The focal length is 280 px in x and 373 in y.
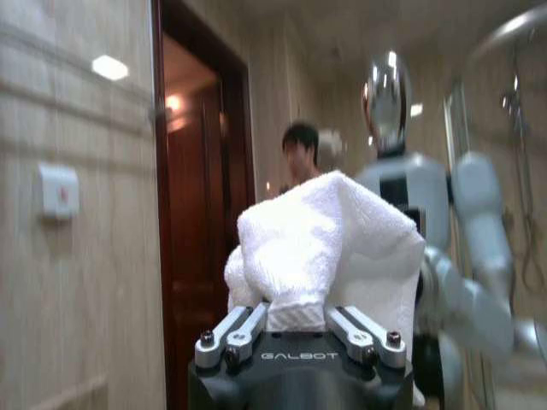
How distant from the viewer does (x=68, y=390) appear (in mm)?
763

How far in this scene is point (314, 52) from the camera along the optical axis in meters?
2.179

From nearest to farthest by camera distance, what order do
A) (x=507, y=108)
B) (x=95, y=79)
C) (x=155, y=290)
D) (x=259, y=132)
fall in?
(x=95, y=79) → (x=155, y=290) → (x=259, y=132) → (x=507, y=108)

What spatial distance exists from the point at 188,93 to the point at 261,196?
2.492 ft

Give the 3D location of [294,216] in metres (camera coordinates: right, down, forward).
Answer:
(0.010, 0.004, 0.183)

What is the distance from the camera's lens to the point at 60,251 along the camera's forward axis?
777mm

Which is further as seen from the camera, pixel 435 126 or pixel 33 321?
pixel 435 126

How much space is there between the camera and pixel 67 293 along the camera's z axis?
2.577 ft

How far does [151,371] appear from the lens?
1016 millimetres

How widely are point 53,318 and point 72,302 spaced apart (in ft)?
0.173

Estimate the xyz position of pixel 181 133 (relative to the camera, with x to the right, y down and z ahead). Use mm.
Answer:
(-694, -397, 1948)

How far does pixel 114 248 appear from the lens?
36.39 inches

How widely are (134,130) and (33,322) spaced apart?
1.861 feet

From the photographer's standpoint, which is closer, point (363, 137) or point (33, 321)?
point (33, 321)

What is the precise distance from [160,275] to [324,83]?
81.04 inches

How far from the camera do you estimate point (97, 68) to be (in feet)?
3.028

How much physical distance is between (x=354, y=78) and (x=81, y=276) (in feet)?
7.931

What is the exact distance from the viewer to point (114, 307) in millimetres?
907

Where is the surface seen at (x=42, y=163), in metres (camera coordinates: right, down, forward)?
(-0.665, -0.093, 0.758)

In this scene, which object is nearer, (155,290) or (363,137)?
(155,290)

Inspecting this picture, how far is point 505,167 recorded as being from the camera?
2.134 meters

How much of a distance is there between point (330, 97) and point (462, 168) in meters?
2.103

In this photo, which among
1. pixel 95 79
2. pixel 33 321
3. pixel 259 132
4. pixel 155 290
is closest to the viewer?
pixel 33 321
